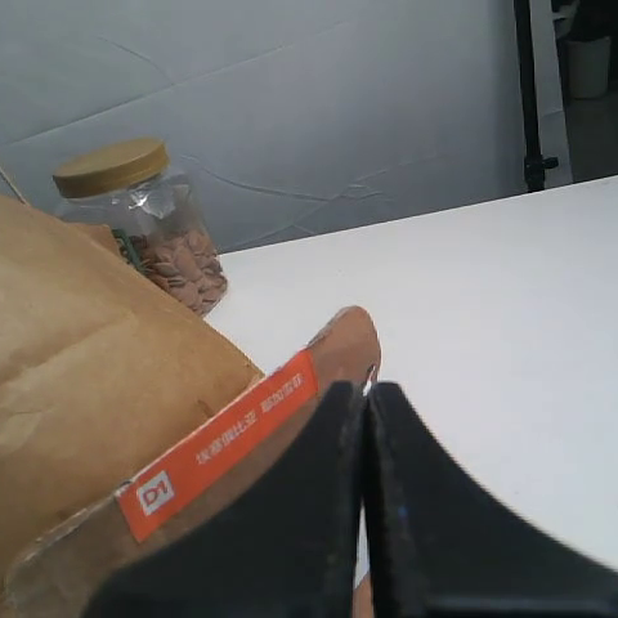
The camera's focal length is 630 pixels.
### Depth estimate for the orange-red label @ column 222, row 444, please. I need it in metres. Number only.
0.183

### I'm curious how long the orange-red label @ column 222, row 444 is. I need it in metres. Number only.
0.071

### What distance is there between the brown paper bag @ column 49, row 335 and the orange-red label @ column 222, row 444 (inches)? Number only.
6.0

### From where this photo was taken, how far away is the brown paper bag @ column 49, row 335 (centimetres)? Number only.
29.4

